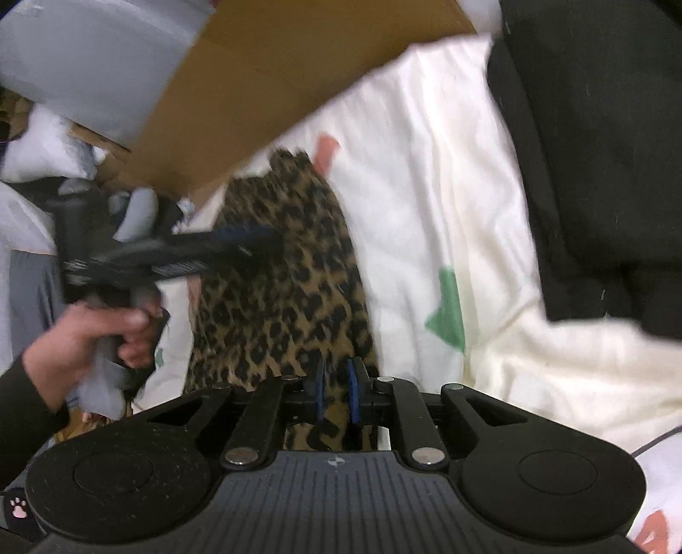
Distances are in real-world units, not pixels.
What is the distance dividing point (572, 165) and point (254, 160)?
16.72 inches

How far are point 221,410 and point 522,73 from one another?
22.1 cm

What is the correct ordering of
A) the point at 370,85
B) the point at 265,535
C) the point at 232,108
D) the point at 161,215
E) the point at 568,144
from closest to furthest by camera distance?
the point at 265,535 → the point at 568,144 → the point at 370,85 → the point at 232,108 → the point at 161,215

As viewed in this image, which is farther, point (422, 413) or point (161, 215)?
point (161, 215)

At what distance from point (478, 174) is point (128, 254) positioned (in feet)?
0.709

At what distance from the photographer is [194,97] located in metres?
0.381

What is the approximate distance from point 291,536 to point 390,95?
0.915 ft

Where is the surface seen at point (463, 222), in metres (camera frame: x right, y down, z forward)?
(0.067, -0.037, 0.157)

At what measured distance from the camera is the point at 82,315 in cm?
16.7

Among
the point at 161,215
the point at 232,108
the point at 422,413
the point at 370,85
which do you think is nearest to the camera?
the point at 422,413

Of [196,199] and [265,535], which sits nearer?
[265,535]

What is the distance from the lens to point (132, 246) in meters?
0.170

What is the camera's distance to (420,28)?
0.715ft

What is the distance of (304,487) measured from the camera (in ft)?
0.157

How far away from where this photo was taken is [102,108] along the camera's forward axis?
1.495 ft

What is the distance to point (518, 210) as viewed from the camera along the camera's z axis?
13.6 cm

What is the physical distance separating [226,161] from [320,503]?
0.631m

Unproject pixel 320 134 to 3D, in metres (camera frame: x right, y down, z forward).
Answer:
(-0.020, -0.170, 0.310)

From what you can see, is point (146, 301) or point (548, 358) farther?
point (146, 301)

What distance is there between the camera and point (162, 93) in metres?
0.376

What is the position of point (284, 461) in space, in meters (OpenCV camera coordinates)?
(-0.011, 0.034, 0.055)

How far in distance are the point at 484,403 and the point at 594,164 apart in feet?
0.357

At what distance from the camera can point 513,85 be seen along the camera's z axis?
13.8 cm
